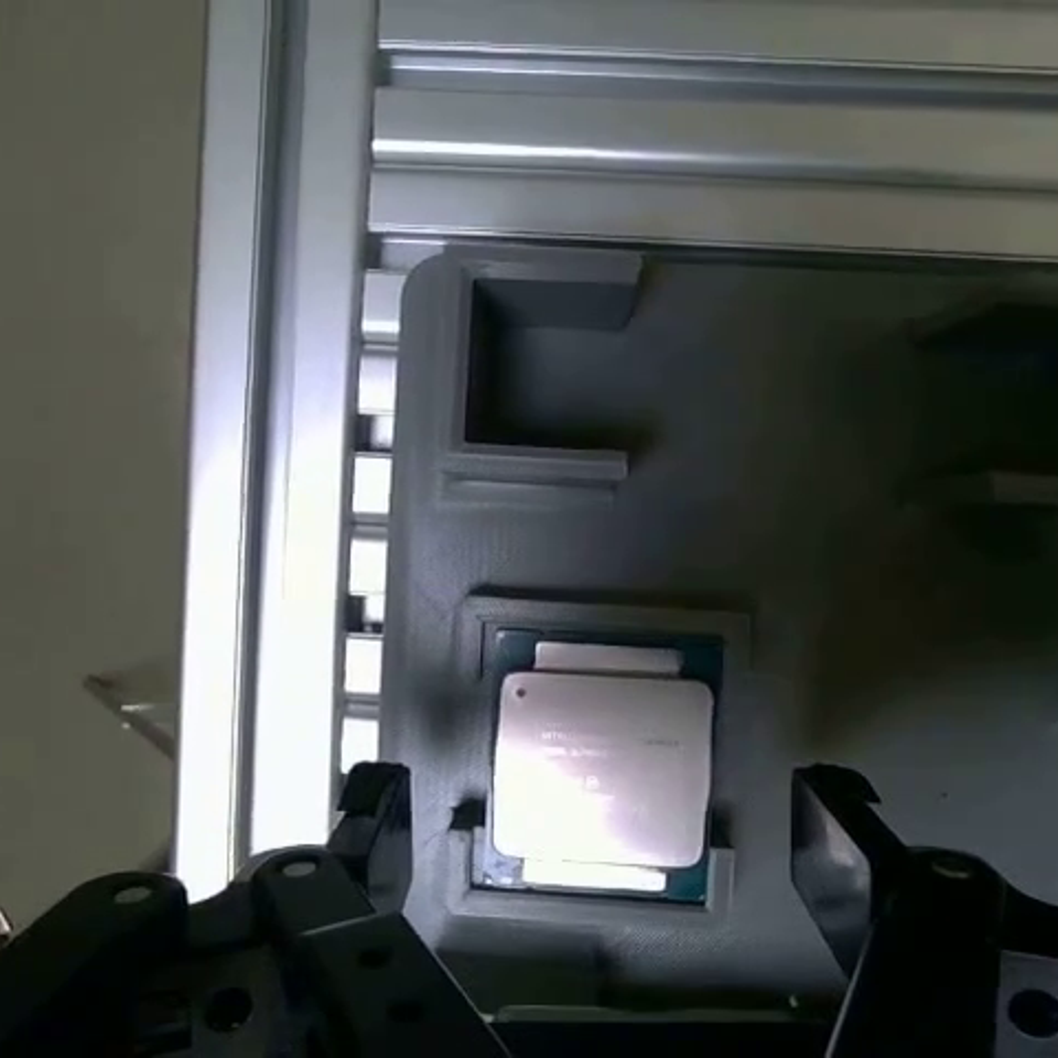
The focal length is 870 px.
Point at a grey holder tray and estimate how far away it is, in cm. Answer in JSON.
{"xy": [816, 488], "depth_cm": 18.0}
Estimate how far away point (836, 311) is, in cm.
17.9
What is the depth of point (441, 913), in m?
0.184
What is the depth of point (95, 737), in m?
1.072
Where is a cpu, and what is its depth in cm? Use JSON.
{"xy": [605, 768], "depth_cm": 16.8}
